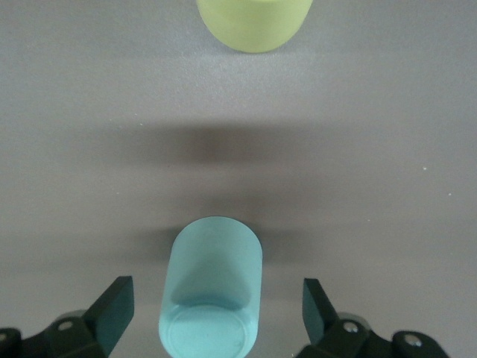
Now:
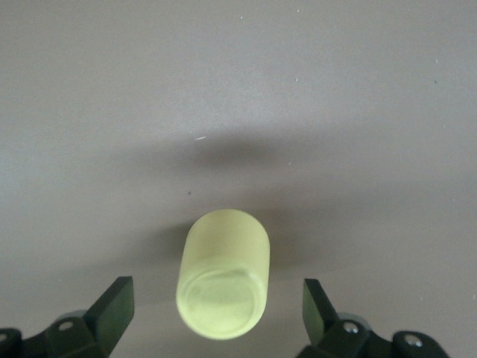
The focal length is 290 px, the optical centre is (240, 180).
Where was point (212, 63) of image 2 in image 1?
out of view
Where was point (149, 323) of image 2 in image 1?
[128, 84]
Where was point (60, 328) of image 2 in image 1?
on the gripper
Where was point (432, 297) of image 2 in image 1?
out of view
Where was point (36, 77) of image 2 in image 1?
out of view
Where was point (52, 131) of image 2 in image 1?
out of view
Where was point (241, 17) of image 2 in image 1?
out of view
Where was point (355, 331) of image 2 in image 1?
on the gripper
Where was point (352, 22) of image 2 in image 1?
out of view
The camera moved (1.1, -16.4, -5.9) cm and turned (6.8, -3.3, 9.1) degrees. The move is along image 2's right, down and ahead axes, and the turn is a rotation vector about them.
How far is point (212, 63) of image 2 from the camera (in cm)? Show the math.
Match in image 1: out of view, so can't triangulate
Depth ≈ 23.4 cm
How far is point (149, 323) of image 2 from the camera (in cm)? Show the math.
Match in image 1: (128, 84)
Lens distortion: small
Corrected for the turn = (128, 84) rotated by (-6.8, 3.3, -9.1) degrees = (139, 139)
Shift in y = 139 - 323 = -184 px
Pixels from centre = 139 - 180 = -41 px
Depth = (focal length * move down - pixels from centre * move ahead) / shift = (290 * (-16.4) - (-41) * (-5.9)) / (-184) = (-4756 - 241.9) / (-184) = -4997.9 / (-184) = 27.2 cm
